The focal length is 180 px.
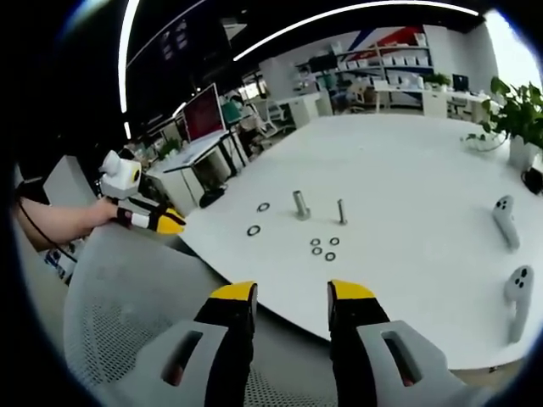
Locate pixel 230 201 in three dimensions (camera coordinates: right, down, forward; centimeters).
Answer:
(-18.3, -0.8, 58.5)

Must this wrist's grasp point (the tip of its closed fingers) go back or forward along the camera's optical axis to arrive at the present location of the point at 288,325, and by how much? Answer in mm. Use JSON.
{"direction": "forward", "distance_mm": 100}

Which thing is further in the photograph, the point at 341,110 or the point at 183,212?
the point at 341,110

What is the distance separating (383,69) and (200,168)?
4913 mm

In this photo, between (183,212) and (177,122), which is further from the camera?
(177,122)

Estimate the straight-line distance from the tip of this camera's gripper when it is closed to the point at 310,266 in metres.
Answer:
0.182

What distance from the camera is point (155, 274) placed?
0.260m

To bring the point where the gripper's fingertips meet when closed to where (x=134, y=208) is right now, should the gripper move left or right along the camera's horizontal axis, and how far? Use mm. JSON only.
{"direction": "left", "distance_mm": 265}

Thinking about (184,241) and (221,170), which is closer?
(184,241)

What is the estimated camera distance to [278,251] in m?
0.351

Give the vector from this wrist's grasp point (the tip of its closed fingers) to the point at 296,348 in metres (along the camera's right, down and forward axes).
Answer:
(0.005, 0.151, 0.066)

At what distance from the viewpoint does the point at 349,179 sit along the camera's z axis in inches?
18.31

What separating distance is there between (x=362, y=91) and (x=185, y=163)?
15.336 ft

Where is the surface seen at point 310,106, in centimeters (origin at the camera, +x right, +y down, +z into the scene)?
(51.2, -192.0, 315.9)

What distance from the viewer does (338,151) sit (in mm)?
628

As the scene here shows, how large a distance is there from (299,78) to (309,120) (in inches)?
91.00

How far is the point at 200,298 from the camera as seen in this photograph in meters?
0.300

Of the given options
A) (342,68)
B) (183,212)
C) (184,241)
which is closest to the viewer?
(184,241)

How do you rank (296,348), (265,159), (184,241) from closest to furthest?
1. (296,348)
2. (184,241)
3. (265,159)

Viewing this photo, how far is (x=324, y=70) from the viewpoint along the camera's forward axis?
9.975ft

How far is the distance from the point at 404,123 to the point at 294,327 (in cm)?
96.4

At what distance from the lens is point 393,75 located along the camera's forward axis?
3140mm

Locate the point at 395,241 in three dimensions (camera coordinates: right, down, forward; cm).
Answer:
(19.8, 6.7, 27.3)

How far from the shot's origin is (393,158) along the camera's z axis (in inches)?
18.99

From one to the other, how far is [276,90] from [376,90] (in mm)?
3698

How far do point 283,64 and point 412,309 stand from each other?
5916 millimetres
